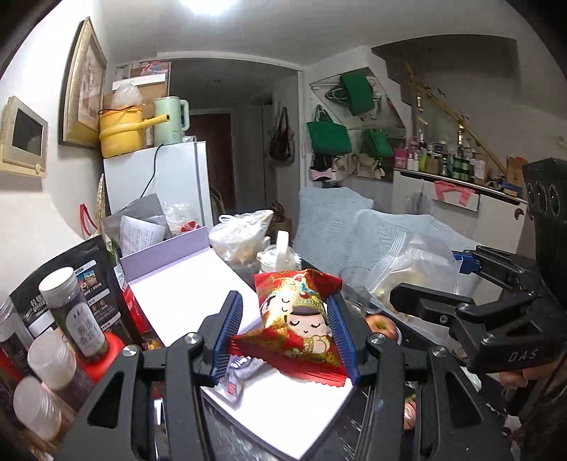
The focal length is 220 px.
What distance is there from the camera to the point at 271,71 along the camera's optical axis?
5.726 ft

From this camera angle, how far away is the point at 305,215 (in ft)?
3.584

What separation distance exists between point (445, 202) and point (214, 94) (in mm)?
2976

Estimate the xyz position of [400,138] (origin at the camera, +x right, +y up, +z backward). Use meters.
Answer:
(1.246, 1.071, -1.882)

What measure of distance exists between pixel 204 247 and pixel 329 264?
581 mm

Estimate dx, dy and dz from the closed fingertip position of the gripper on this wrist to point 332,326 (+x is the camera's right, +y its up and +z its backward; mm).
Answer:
(23, -5, 37)

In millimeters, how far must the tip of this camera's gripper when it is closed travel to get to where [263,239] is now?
451

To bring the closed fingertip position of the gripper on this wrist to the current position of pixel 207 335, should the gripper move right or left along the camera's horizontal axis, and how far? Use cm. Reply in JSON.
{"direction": "left", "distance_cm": 3.1}

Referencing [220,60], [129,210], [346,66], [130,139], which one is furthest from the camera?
[220,60]

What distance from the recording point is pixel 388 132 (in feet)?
6.976

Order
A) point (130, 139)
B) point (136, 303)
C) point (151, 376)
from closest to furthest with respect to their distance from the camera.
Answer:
point (151, 376), point (136, 303), point (130, 139)

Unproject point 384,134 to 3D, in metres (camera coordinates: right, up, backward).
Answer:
(1.223, 1.272, -2.191)

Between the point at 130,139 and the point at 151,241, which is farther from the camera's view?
the point at 130,139

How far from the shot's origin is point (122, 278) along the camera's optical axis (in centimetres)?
46.4

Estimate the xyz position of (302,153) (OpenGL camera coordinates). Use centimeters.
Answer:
(18.3, 81.7, -193.6)

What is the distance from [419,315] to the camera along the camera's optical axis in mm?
101

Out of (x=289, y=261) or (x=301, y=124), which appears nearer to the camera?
(x=289, y=261)

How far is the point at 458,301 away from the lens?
0.085 m

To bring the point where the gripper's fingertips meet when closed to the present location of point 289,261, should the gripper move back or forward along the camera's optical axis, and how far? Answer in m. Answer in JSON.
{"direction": "forward", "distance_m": 0.324}

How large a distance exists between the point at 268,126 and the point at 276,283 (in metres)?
3.176

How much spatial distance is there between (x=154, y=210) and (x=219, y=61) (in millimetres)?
1785

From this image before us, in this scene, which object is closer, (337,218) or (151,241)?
(151,241)

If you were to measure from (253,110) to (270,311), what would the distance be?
3.558 metres

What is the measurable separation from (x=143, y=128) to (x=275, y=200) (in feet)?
7.440

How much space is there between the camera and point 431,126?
1.426m

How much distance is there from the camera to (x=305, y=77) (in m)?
1.666

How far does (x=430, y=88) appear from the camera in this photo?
4.170 ft
